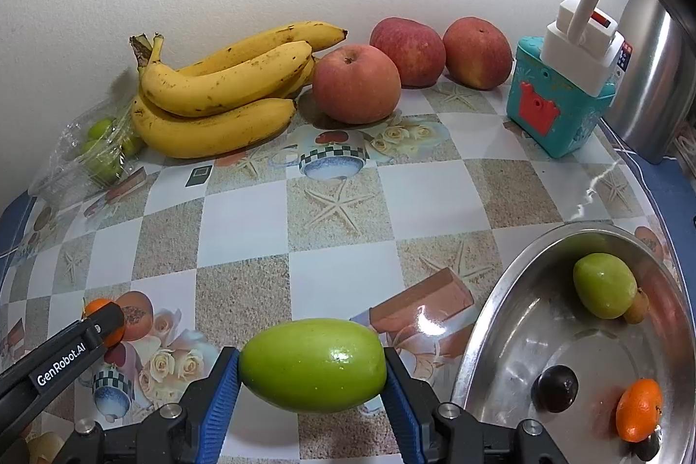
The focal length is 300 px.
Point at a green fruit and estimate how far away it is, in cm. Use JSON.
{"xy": [314, 365], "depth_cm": 9.6}
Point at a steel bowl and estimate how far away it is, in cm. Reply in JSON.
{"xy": [533, 325], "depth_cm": 13.7}
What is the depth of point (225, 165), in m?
0.239
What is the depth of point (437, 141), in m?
0.204
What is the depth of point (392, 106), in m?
0.204
